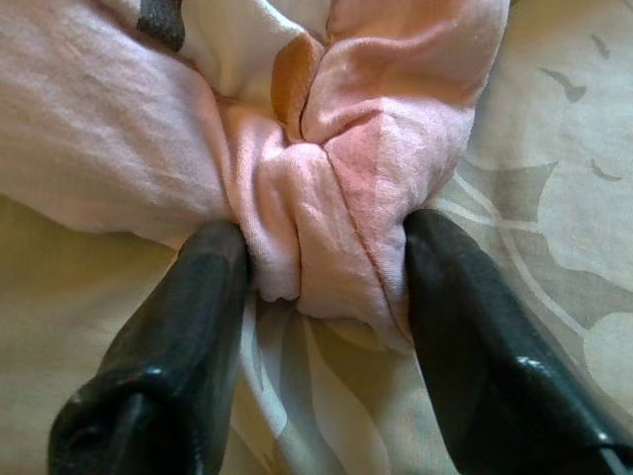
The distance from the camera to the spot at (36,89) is 0.074 metres.
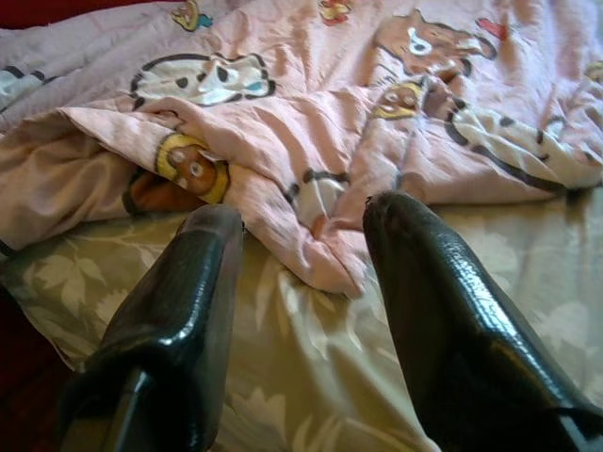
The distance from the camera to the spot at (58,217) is 0.342 metres.
